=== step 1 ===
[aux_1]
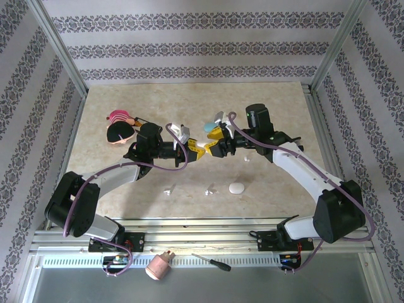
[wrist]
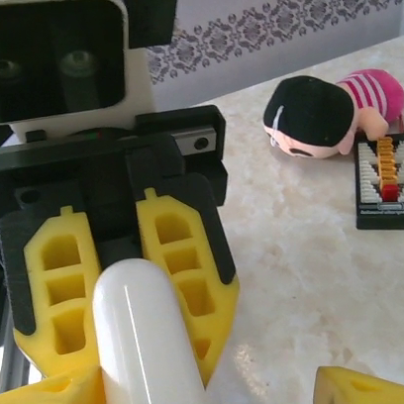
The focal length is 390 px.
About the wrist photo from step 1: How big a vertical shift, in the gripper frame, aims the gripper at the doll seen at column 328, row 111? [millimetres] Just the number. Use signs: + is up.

13

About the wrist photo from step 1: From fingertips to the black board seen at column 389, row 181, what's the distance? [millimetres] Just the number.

384

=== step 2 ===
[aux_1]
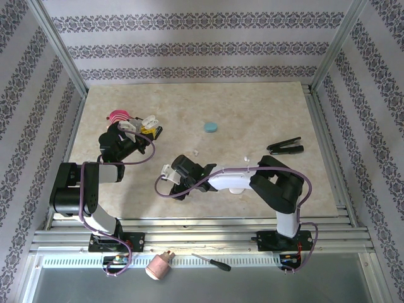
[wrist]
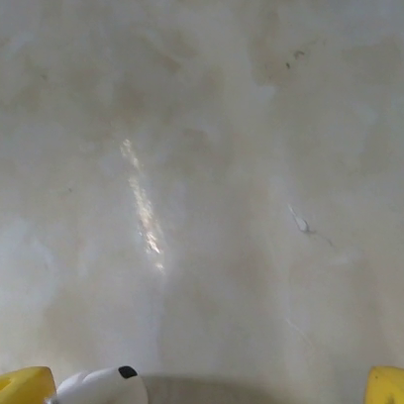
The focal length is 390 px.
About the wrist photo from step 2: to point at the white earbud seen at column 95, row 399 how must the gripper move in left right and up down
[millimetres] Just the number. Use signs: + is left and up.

[29, -7]

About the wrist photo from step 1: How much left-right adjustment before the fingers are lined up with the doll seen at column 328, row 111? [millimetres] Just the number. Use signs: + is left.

-133

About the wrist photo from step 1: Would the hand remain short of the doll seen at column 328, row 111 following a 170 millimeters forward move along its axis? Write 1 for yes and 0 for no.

1

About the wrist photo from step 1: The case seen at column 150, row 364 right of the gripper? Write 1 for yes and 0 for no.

0

